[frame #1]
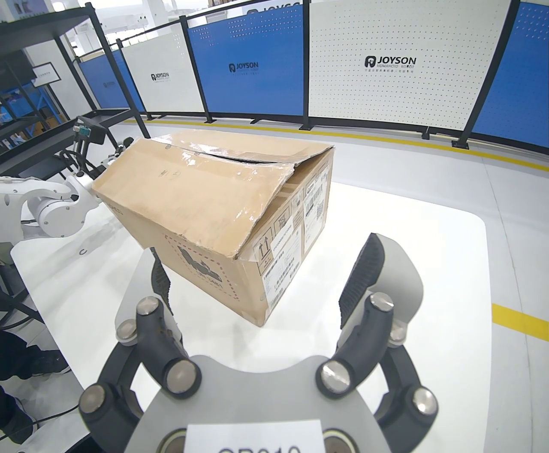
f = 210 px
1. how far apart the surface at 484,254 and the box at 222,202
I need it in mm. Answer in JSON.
{"result_mm": 440}
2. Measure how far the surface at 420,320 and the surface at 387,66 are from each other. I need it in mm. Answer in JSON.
{"result_mm": 2274}
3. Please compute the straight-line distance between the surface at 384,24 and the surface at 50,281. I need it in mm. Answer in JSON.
{"result_mm": 2507}
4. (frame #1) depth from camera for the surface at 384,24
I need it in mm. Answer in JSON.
{"result_mm": 1497}
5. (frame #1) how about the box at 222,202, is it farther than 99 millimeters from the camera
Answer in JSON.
{"result": true}
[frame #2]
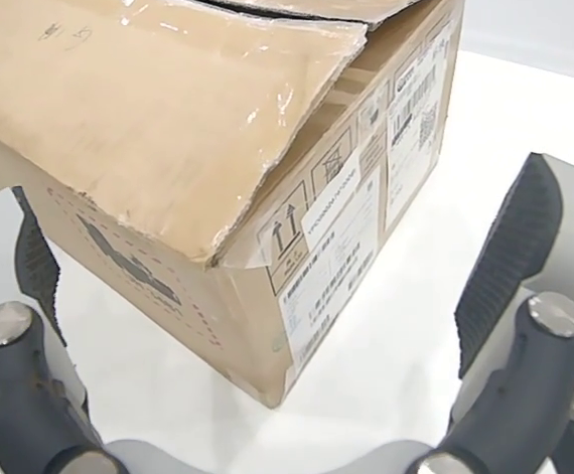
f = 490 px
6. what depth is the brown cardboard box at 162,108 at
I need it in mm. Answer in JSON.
{"result_mm": 210}
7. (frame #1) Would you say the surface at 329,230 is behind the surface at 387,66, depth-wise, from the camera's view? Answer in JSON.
{"result": false}
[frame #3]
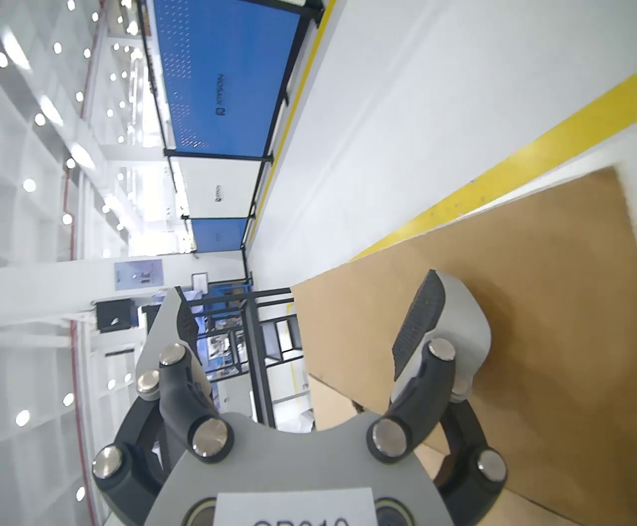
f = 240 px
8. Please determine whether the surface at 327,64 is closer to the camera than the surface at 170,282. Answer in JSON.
{"result": true}
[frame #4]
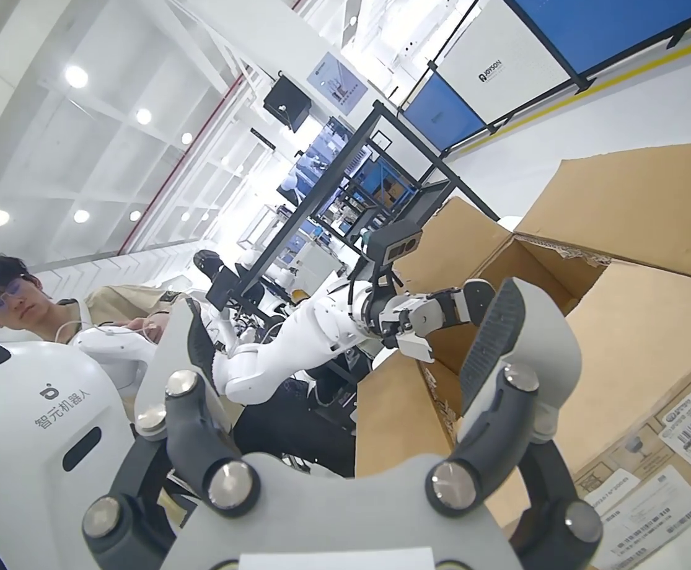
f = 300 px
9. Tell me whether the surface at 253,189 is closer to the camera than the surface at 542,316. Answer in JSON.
{"result": false}
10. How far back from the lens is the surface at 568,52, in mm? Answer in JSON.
{"result_mm": 2104}
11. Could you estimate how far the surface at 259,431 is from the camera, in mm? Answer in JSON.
{"result_mm": 976}
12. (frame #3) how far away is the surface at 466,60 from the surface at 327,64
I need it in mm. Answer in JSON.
{"result_mm": 1166}
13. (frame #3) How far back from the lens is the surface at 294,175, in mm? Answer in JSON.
{"result_mm": 2368}
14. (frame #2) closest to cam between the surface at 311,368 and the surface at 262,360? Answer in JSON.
{"result": "surface at 262,360"}
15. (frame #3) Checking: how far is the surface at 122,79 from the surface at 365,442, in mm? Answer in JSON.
{"result_mm": 6921}
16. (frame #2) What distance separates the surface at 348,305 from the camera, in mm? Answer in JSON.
{"result_mm": 345}
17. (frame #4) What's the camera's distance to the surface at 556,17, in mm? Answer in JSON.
{"result_mm": 1922}
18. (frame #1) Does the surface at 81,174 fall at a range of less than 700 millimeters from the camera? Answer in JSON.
{"result": true}
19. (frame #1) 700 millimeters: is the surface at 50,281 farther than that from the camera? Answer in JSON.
{"result": false}
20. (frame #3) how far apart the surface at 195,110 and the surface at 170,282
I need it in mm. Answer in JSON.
{"result_mm": 2757}
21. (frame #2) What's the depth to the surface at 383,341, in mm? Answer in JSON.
{"result_mm": 330}
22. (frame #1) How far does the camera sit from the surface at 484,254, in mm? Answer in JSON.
{"result_mm": 331}
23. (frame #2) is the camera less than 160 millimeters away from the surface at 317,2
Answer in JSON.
{"result": false}
